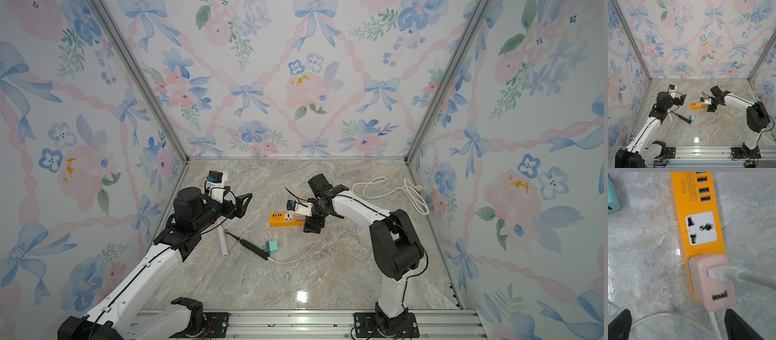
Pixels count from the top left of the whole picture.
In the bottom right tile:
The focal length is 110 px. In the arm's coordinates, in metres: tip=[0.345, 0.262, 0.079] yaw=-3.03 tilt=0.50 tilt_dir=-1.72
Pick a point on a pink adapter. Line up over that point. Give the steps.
Pink adapter: at (713, 285)
Spot straight below the gripper: (674, 290)
Error right in the picture ≈ 0.024 m
Error up in the picture ≈ 0.026 m
Picture right, in the arm's axes = (cos(yaw), sin(yaw)) = (cos(-3.03), sin(-3.03)) = (-0.994, -0.111)
Picture up, in the arm's axes = (-sin(yaw), cos(yaw)) = (0.111, -0.994)
Move = error right × picture right + error up × picture up = 0.024 × (-0.994, -0.111) + 0.026 × (0.111, -0.994) = (-0.021, -0.029) m
Target = tip + move = (0.345, 0.262) + (-0.021, -0.029) = (0.324, 0.233) m
Distance to move = √((-0.021)² + (-0.029)²) = 0.036 m
Lined up before the move (within 0.02 m)? 0.036 ≥ 0.02, so no
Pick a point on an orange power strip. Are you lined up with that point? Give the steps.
Orange power strip: at (696, 205)
Spot straight below the gripper: (674, 290)
Error right in the picture ≈ 0.024 m
Error up in the picture ≈ 0.103 m
Picture right, in the arm's axes = (cos(yaw), sin(yaw)) = (cos(-3.03), sin(-3.03)) = (-0.994, -0.111)
Picture up, in the arm's axes = (-sin(yaw), cos(yaw)) = (0.111, -0.994)
Move = error right × picture right + error up × picture up = 0.024 × (-0.994, -0.111) + 0.103 × (0.111, -0.994) = (-0.012, -0.105) m
Target = tip + move = (0.345, 0.262) + (-0.012, -0.105) = (0.333, 0.157) m
Distance to move = √((-0.012)² + (-0.105)²) = 0.106 m
Lined up (within 0.02 m)? 0.106 ≥ 0.02, so no
